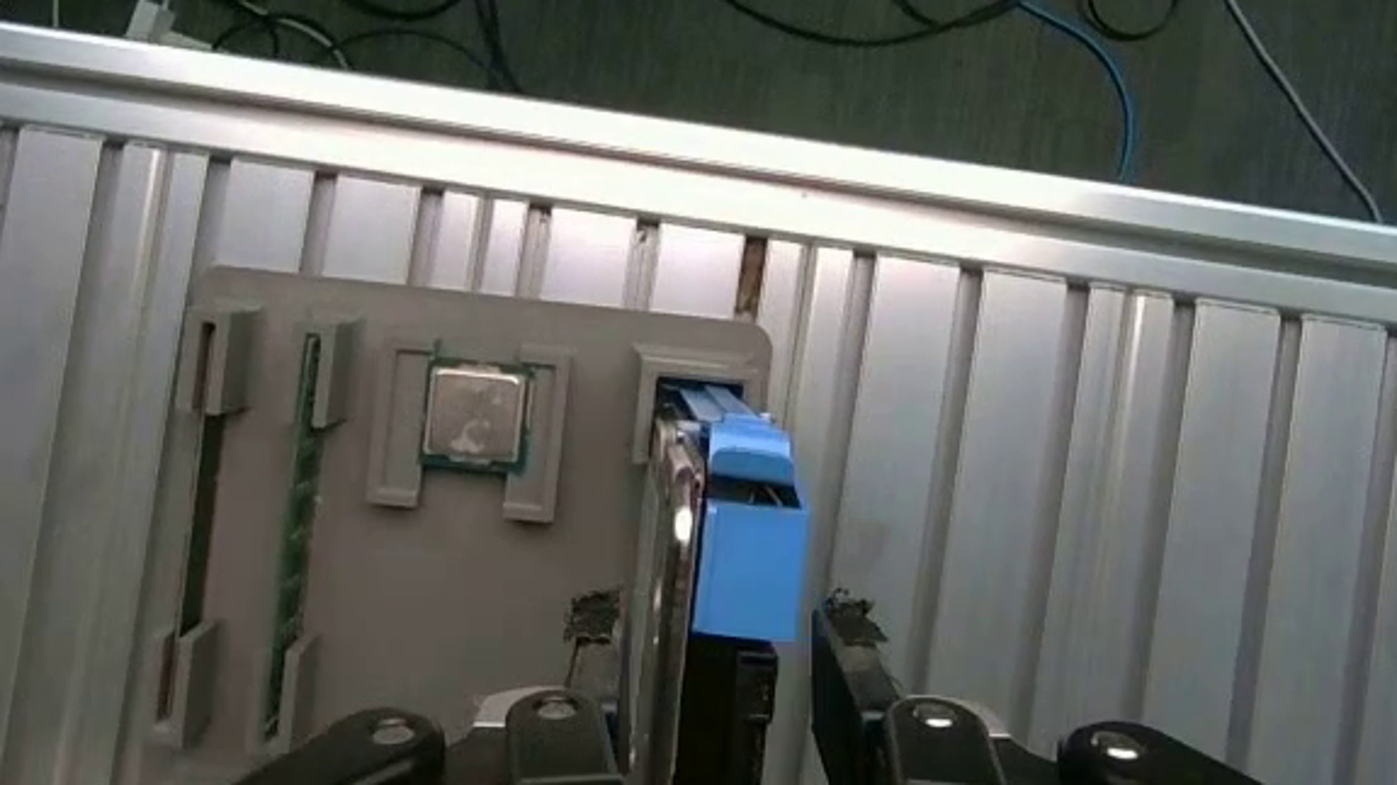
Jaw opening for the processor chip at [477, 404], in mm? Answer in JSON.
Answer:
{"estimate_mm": 33}
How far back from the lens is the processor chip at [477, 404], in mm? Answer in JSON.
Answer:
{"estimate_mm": 327}
